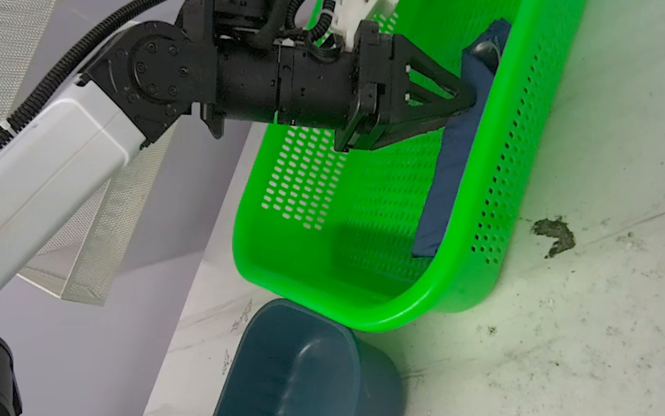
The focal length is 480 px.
pixel <25, 254> z distance from camera:
0.288 m
pixel <323, 370> distance from viewpoint:
0.430 m
est. distance pixel <525, 103> to pixel <150, 320>:
0.622 m
relative depth pixel <150, 320> wrt pixel <644, 203>:
0.433 m
